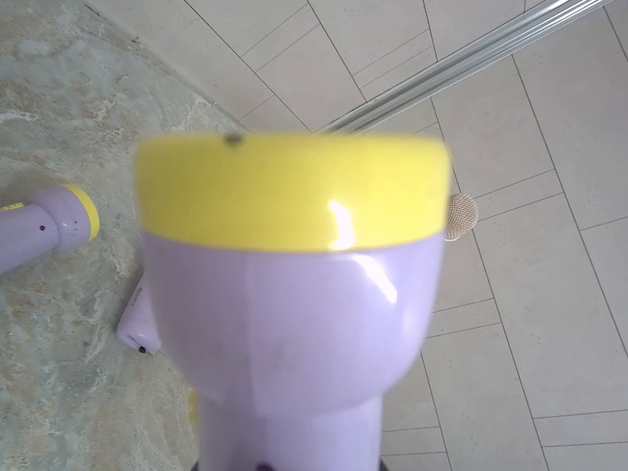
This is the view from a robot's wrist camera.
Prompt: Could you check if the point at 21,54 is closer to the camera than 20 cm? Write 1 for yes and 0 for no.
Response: 0

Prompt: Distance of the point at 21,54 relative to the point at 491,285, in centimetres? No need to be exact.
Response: about 65 cm

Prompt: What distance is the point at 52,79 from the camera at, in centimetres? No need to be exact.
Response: about 31 cm

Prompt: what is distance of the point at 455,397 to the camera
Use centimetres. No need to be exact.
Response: about 57 cm

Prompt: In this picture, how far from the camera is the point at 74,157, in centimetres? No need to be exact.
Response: about 31 cm

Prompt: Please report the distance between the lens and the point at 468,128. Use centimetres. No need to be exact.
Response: about 64 cm

